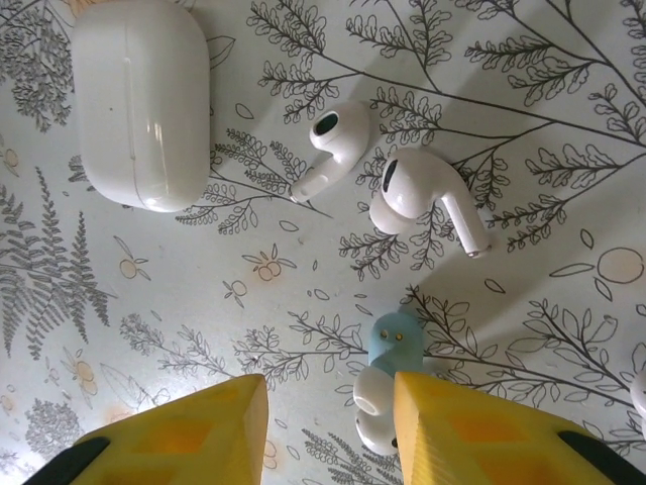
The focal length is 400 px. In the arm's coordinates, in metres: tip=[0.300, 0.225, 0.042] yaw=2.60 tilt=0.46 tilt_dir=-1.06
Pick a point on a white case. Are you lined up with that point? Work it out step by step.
White case: pixel (139, 53)
Going straight down, the gripper lands at: (360, 351)
Offset right in the image ≈ -0.056 m
Offset up in the image ≈ 0.082 m
Image right, in the arm's axes = (cos(yaw), sin(yaw)) = (cos(2.60), sin(2.60)) = (-0.857, 0.516)
Image up, in the arm's axes = (-sin(yaw), cos(yaw)) = (-0.516, -0.857)
Move = offset right × image right + offset up × image up = -0.056 × (-0.857, 0.516) + 0.082 × (-0.516, -0.857) = (0.006, -0.099) m
New position = tip + move = (0.300, 0.225) + (0.006, -0.099) = (0.306, 0.126) m
Length of the move = √(0.006² + (-0.099)²) = 0.099 m
Lined up (within 0.02 m)? 0.099 ≥ 0.02, so no
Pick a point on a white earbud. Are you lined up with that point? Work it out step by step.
White earbud: pixel (339, 131)
Going straight down, the gripper lands at: (360, 351)
Offset right in the image ≈ -0.003 m
Offset up in the image ≈ 0.060 m
Image right, in the arm's axes = (cos(yaw), sin(yaw)) = (cos(2.60), sin(2.60)) = (-0.857, 0.516)
Image up, in the arm's axes = (-sin(yaw), cos(yaw)) = (-0.516, -0.857)
Move = offset right × image right + offset up × image up = -0.003 × (-0.857, 0.516) + 0.060 × (-0.516, -0.857) = (-0.028, -0.053) m
New position = tip + move = (0.300, 0.225) + (-0.028, -0.053) = (0.272, 0.172) m
Length of the move = √((-0.028)² + (-0.053)²) = 0.060 m
Lined up (within 0.02 m)? 0.060 ≥ 0.02, so no
